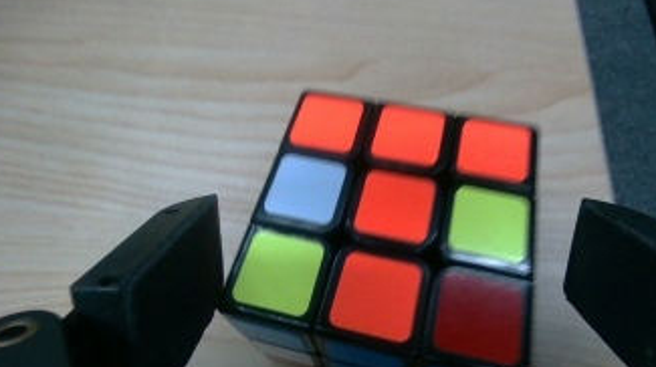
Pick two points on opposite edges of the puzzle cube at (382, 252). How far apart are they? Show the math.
Real span ≈ 5.9 cm
Edge pixels: (248, 231), (532, 276)
Apparent span = √((532 - 248)² + (276 - 231)²) = 288 px
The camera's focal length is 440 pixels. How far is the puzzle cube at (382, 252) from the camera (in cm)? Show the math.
Depth = focal length × real span / apparent span = 440 × 5.9 / 288 = 9.0 cm
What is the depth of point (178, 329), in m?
0.07
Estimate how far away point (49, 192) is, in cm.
16.2
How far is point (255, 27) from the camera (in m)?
0.20
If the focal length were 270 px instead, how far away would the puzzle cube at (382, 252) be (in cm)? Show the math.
Depth = focal length × real span / apparent span = 270 × 5.9 / 288 = 5.5 cm
